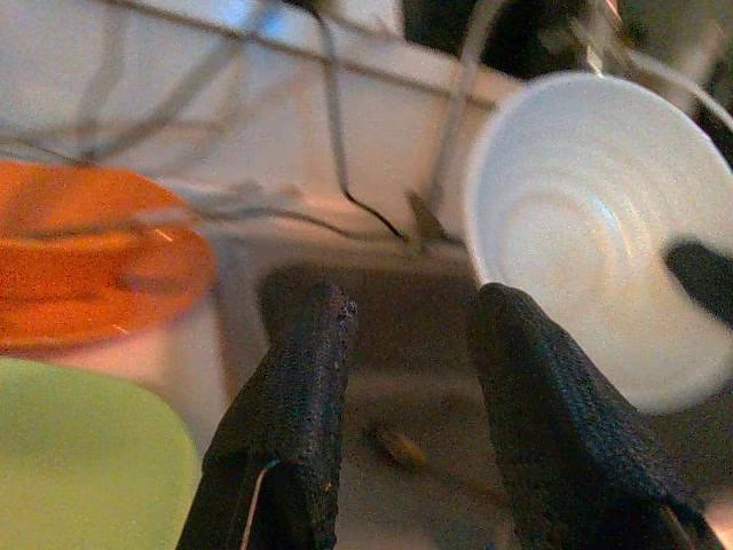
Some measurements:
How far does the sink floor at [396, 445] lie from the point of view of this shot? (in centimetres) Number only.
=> 52.5
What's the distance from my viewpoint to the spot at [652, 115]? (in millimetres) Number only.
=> 203
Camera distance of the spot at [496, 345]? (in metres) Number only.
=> 0.087
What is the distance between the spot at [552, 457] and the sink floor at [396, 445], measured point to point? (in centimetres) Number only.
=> 48.9
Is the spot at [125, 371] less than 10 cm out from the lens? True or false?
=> False.
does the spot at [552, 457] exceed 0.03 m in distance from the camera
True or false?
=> True.
